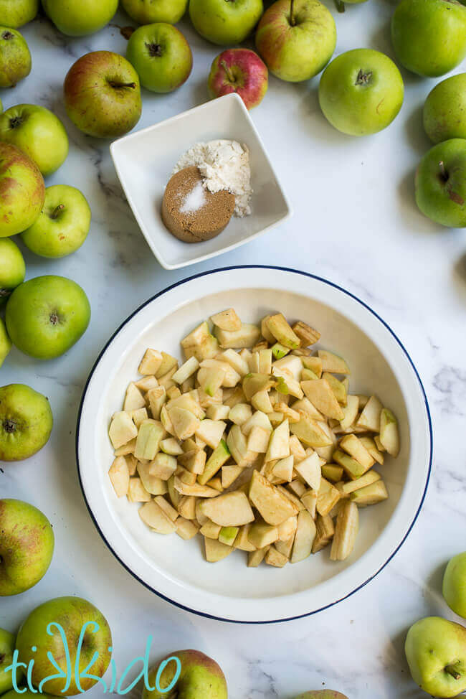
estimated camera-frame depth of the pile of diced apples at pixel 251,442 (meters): 0.627
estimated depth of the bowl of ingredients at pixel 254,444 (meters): 0.629
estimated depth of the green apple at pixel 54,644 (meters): 0.616
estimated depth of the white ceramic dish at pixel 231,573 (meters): 0.656
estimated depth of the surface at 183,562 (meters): 0.653
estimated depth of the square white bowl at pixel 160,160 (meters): 0.671
